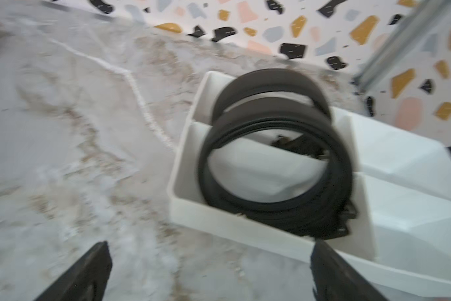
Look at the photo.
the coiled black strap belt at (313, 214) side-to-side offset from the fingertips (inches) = right: 4.1
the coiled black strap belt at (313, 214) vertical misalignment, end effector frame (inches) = down: 3.4
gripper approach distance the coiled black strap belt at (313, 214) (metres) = 0.104
